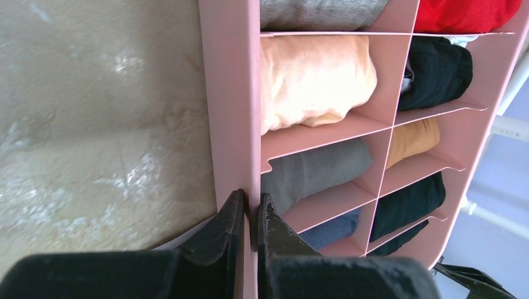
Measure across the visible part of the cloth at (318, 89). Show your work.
True size ≈ 5.6 cm
Endpoints: (318, 35), (318, 125)
Size in the image = 125 − 35 = 90 px
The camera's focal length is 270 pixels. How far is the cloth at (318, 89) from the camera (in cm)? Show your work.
Distance from the camera = focal length × true size ÷ size in the image = 270 × 5.6 ÷ 90 = 16.8 cm
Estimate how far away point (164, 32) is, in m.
0.150
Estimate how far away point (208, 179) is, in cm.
20.7
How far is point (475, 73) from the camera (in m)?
0.261
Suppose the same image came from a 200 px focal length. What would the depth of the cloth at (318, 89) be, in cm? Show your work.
Distance from the camera = focal length × true size ÷ size in the image = 200 × 5.6 ÷ 90 = 12.4 cm
